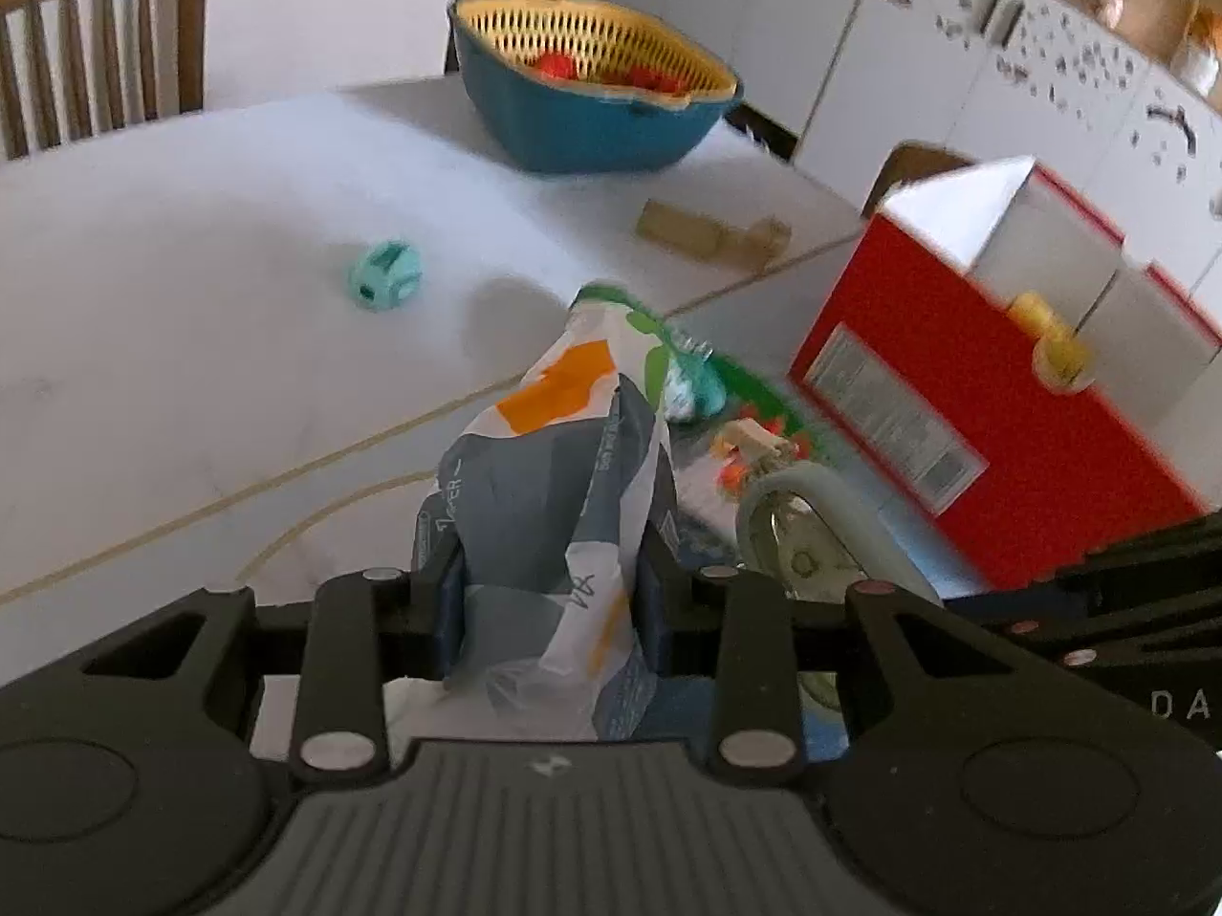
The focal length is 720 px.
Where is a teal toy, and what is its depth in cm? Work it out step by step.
Pixel: (385, 278)
Edge pixels: (356, 300), (417, 251)
Size in the image = √((417 - 356)² + (300 - 251)²) = 78 px
True size ≈ 3.8 cm
Distance = focal length · true size / size in the image = 720 · 3.8 / 78 = 35.1 cm
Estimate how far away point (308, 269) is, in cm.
34.1
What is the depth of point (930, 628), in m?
0.083
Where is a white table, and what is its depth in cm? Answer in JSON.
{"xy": [79, 345], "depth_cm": 27.5}
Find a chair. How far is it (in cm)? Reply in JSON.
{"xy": [60, 39], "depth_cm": 77.2}
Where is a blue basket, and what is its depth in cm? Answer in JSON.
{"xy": [596, 125], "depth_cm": 39.9}
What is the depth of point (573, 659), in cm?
11.6
